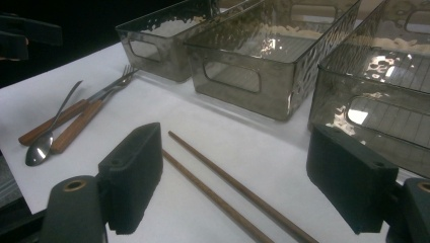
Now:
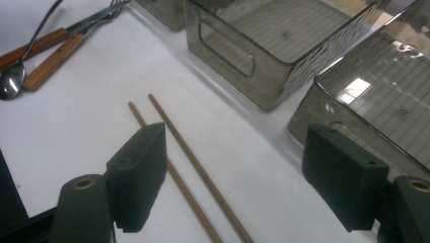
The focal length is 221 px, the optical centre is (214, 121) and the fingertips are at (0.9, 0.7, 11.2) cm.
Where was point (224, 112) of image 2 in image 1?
[243, 131]
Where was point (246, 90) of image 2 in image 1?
[259, 108]
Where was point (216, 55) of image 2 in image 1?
[223, 85]
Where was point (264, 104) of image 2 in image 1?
[279, 115]
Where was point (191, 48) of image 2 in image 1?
[198, 89]
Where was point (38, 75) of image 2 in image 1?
[64, 137]
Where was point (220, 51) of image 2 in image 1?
[226, 80]
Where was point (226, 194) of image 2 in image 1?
[269, 200]
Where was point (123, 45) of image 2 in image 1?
[137, 101]
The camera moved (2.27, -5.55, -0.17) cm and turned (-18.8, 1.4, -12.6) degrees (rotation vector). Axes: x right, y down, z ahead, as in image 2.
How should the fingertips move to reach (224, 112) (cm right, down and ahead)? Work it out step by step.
In image 1: (243, 131)
Lens distortion: small
Without the rotation = (243, 131) rotated by (18.8, -1.4, 12.6) degrees = (244, 63)
Parallax in y = 63 - 112 = -49 px
Pixels from centre = 63 - 121 = -58 px
Depth = (focal length · move down - pixels from centre · move ahead) / parallax = (221 · (-5.55) - (-58) · (-0.17)) / (-49) = (-1226.55 - 9.86) / (-49) = -1236.41 / (-49) = 25.2 cm
Right of the camera = (x - centre x) · depth / focal length = (224 - 214) · 25.2 / 221 = 1.1 cm
Down from the camera = (y - centre y) · depth / focal length = (112 - 121) · 25.2 / 221 = -1.0 cm
From the fingertips = (right, down, depth) - fingertips = (1.1, -1.0, 25.2) - (0.9, 0.7, 11.2) = (0.2, -1.7, 14.0) cm
Between the fingers? no
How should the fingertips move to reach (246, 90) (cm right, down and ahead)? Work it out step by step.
In image 1: (259, 108)
Lens distortion: small
Without the rotation = (259, 108) rotated by (18.8, -1.4, 12.6) degrees = (267, 43)
Parallax in y = 43 - 90 = -47 px
Pixels from centre = 43 - 121 = -78 px
Depth = (focal length · move down - pixels from centre · move ahead) / parallax = (221 · (-5.55) - (-78) · (-0.17)) / (-47) = (-1226.55 - 13.26) / (-47) = -1239.81 / (-47) = 26.4 cm
Right of the camera = (x - centre x) · depth / focal length = (246 - 214) · 26.4 / 221 = 3.8 cm
Down from the camera = (y - centre y) · depth / focal length = (90 - 121) · 26.4 / 221 = -3.7 cm
From the fingertips = (right, down, depth) - fingertips = (3.8, -3.7, 26.4) - (0.9, 0.7, 11.2) = (2.9, -4.4, 15.2) cm
Between the fingers? no
